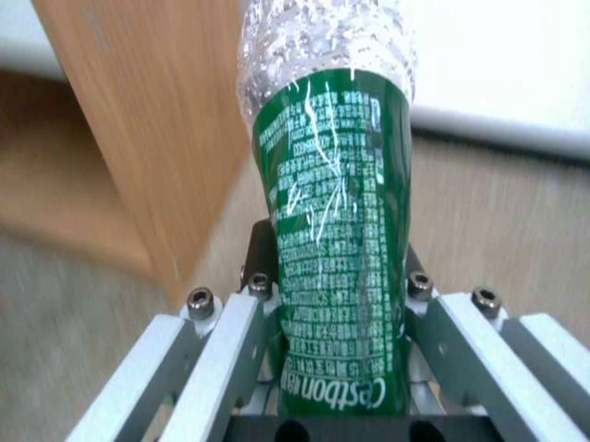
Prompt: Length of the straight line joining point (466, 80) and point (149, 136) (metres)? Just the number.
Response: 0.501

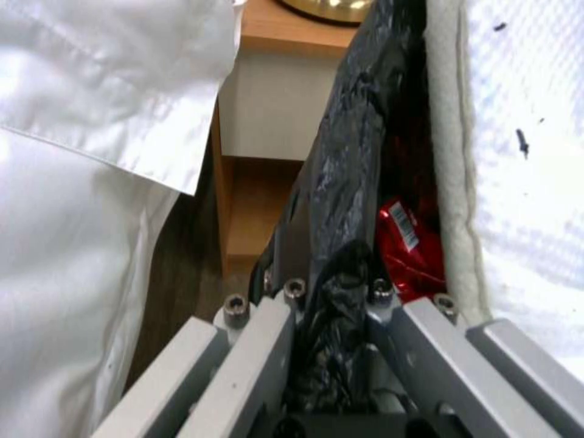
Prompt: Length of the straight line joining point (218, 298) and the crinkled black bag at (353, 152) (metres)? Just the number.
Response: 0.597

